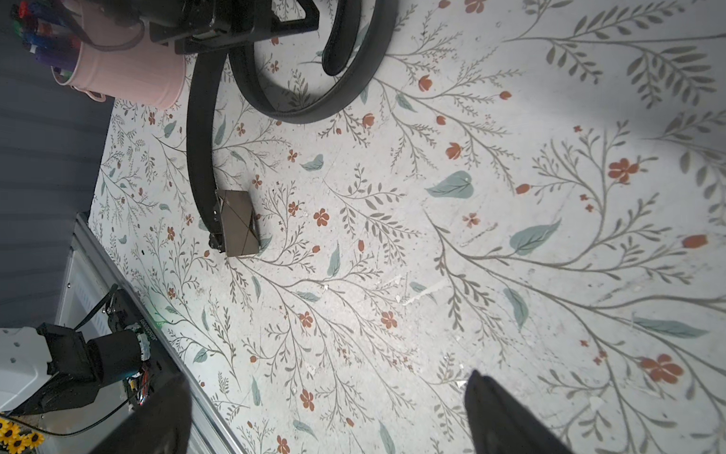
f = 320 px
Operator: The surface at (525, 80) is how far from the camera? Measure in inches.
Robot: 8.7
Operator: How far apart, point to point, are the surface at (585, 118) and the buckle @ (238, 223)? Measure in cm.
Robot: 30.0
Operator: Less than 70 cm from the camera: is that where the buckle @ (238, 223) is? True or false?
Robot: true
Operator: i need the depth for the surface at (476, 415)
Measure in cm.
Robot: 8.9
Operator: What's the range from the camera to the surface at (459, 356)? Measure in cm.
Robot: 24.9
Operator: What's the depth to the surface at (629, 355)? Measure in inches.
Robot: 8.1
